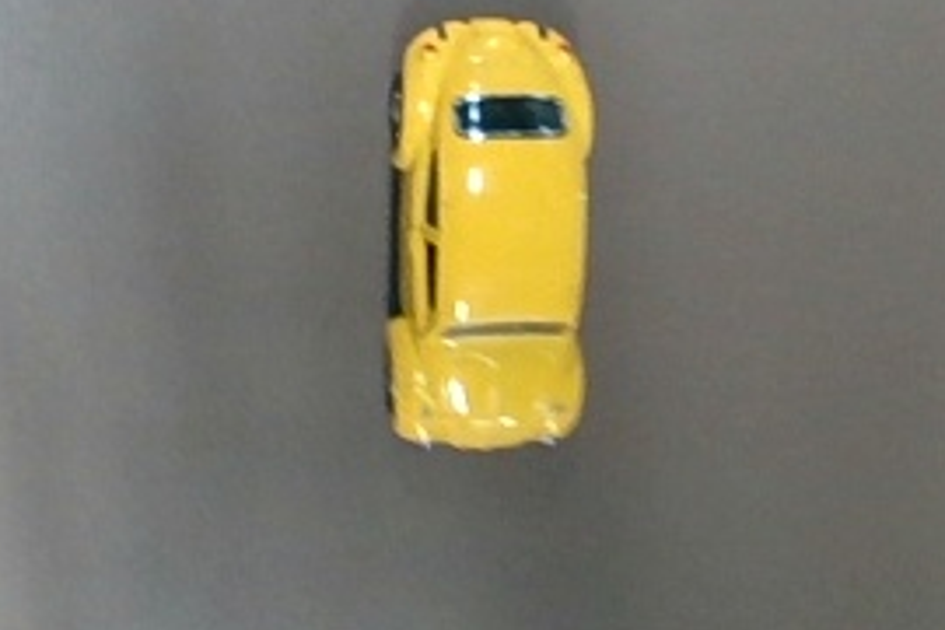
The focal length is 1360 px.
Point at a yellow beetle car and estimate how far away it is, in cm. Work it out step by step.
Position in the image: (491, 92)
Opposite edges: (483, 450), (496, 19)
Apparent size = √((496 - 483)² + (450 - 19)²) = 431 px
Real size ≈ 10.5 cm
Depth = focal length · real size / apparent size = 1360 · 10.5 / 431 = 33.1 cm
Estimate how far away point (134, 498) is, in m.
0.348
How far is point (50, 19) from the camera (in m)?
0.322
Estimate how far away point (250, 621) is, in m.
0.359
